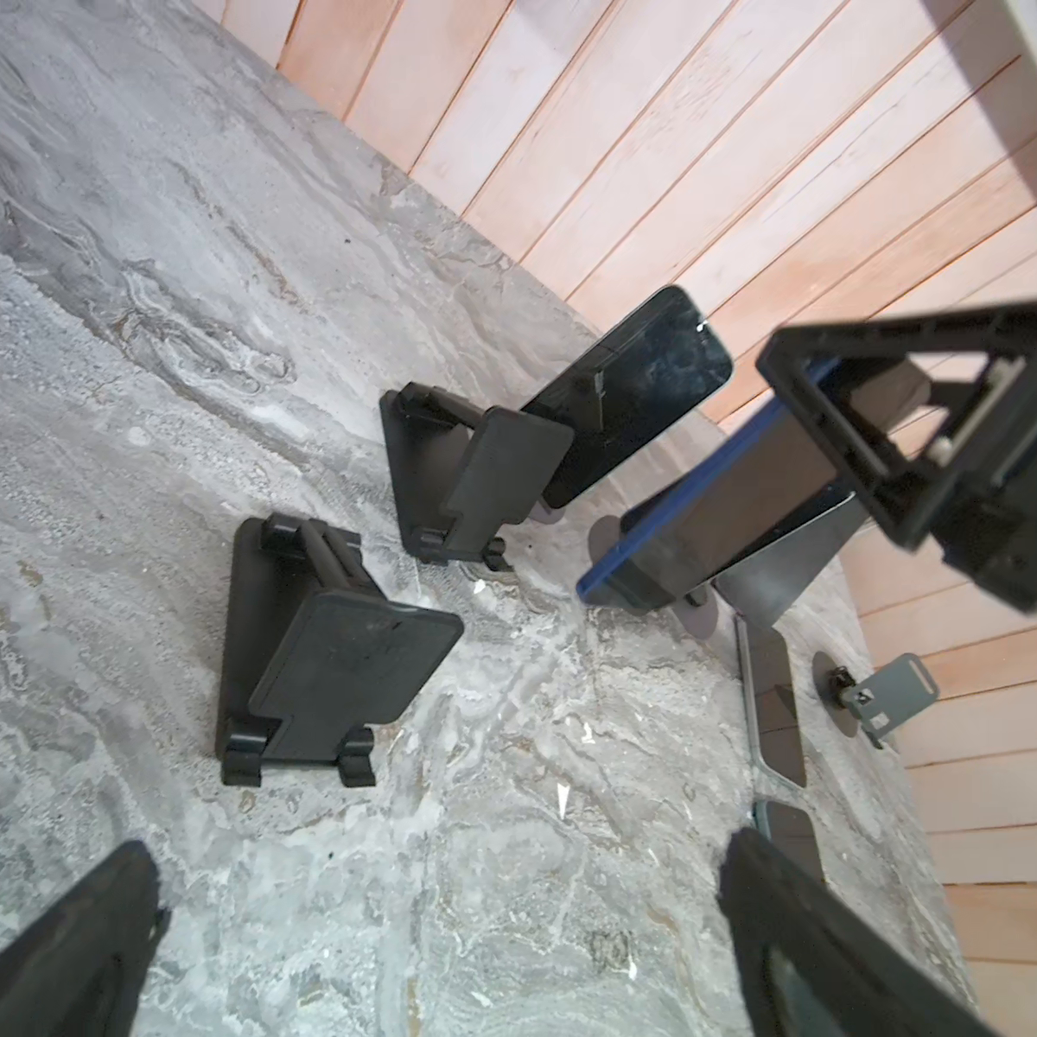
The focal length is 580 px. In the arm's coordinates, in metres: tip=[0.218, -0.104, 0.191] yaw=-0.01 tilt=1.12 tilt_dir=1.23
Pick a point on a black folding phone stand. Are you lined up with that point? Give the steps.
Black folding phone stand: pixel (330, 653)
Spot straight below the gripper: (166, 901)
Gap right in the image ≈ 0.025 m
Gap up in the image ≈ 0.074 m
Image right, in the arm's axes = (cos(yaw), sin(yaw)) = (cos(-0.01), sin(-0.01)) = (1.000, -0.010)
Image up, in the arm's axes = (-sin(yaw), cos(yaw)) = (0.010, 1.000)
Move = gap right × image right + gap up × image up = 0.025 × (1.000, -0.010) + 0.074 × (0.010, 1.000) = (0.026, 0.074) m
Goal = tip + move = (0.218, -0.104) + (0.026, 0.074) = (0.244, -0.030) m
Distance to move = √(0.026² + 0.074²) = 0.078 m
Lined up (within 0.02 m)? 0.078 ≥ 0.02, so no
